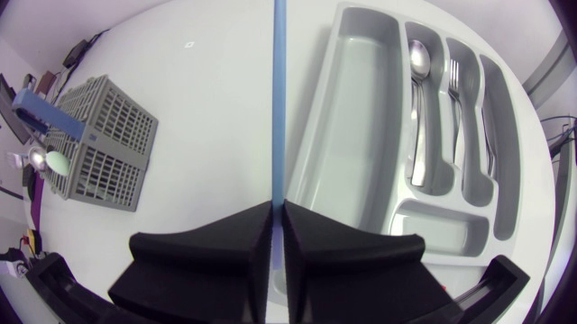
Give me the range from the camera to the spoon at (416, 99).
That's 0.209 m.
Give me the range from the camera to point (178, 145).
That's 0.249 m.
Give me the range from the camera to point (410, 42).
That's 0.211 m.
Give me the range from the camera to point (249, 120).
That's 0.242 m.
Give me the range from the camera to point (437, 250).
That's 0.143 m.
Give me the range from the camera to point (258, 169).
That's 0.220 m.
